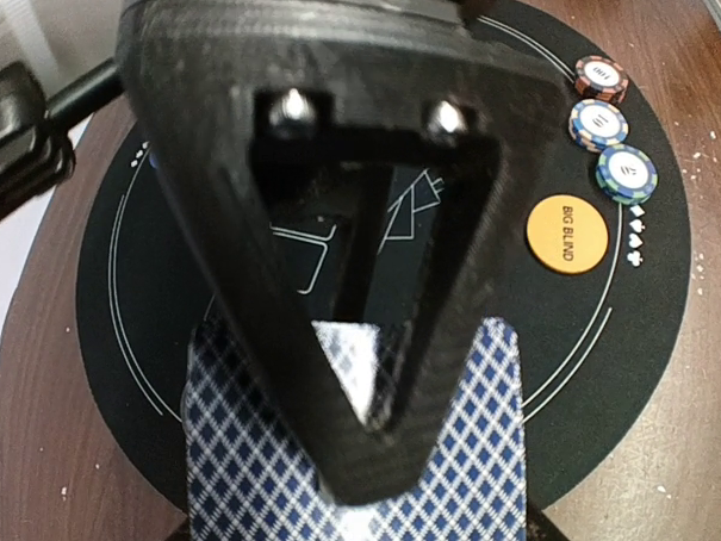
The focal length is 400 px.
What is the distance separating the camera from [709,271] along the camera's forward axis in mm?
181

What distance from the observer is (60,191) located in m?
0.363

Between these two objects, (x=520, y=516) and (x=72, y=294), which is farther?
(x=72, y=294)

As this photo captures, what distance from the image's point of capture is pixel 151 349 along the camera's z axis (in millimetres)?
250

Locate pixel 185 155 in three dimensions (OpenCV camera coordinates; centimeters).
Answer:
(-2.0, -1.3, 4.2)

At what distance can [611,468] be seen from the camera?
0.531 feet

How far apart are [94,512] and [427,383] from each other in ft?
1.011

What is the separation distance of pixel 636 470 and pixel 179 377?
27.7 centimetres

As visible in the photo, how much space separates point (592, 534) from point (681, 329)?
122 millimetres

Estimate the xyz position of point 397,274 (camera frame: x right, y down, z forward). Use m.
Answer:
(0.021, 0.002, 0.226)

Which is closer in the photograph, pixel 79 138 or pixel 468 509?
pixel 468 509

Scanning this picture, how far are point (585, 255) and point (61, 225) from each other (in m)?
0.460

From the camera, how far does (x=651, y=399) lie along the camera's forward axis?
16.8 centimetres

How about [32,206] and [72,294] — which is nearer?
[72,294]

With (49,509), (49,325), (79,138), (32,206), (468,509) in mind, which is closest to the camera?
(468,509)

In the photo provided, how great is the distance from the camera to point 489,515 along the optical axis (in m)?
0.060

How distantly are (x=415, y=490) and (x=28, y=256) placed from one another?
1.561 feet

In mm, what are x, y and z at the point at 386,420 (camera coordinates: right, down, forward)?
(4, 25, 64)

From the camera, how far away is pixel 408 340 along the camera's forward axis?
0.220ft

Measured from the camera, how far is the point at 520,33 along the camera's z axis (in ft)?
0.908

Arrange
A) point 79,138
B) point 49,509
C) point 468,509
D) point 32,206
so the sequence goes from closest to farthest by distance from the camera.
point 468,509, point 49,509, point 32,206, point 79,138

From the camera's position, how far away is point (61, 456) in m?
0.241

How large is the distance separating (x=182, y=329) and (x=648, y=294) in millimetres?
289
